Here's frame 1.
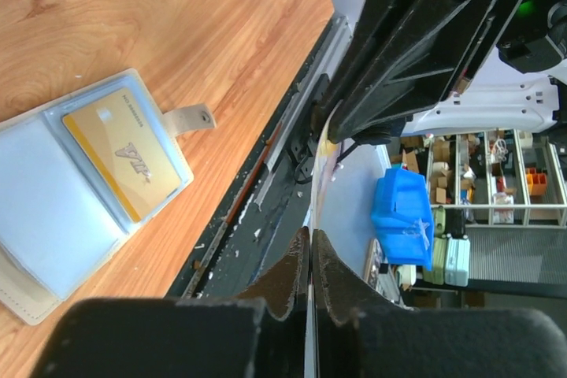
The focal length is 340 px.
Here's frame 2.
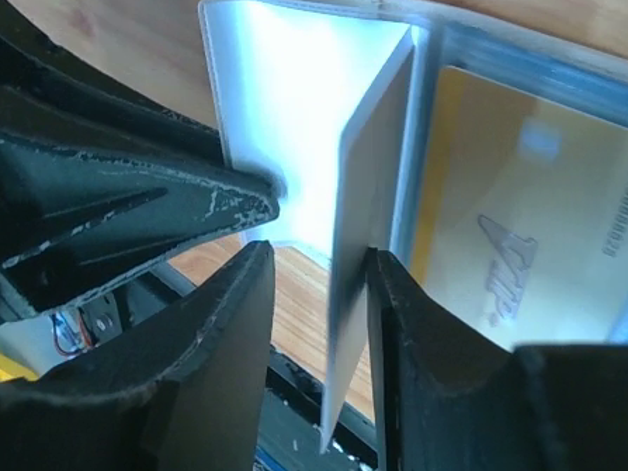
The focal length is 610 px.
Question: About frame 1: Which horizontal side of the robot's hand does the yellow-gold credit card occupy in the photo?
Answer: left

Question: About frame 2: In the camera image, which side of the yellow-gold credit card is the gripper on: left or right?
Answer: left

